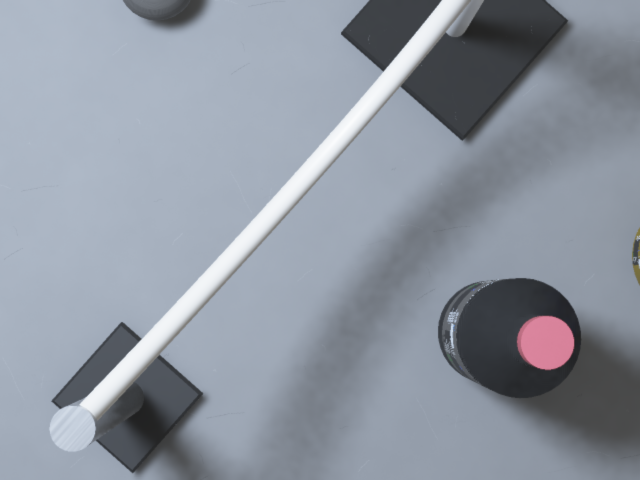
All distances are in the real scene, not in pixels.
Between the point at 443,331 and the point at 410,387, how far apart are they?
0.07 m

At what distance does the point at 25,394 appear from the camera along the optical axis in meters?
1.25

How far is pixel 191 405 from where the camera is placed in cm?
124.2

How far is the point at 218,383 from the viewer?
4.122 ft

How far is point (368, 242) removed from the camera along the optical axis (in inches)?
49.64

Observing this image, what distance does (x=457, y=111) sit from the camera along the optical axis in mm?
1250

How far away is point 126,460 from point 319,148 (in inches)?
12.40

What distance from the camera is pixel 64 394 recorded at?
1240 mm

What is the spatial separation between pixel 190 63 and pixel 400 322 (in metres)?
0.25

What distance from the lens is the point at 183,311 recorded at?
1012 mm

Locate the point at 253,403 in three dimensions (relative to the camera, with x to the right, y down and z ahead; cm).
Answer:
(-4.9, 12.1, 125.6)

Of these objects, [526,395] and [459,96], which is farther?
[459,96]

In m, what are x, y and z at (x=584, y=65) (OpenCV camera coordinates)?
(0.197, -0.130, 1.267)

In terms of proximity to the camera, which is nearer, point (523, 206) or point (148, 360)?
point (148, 360)

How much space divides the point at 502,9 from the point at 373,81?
0.11 metres

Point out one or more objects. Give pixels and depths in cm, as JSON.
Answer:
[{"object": "bottle", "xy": [510, 336], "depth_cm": 100.6}]

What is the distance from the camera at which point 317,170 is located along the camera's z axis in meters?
1.06
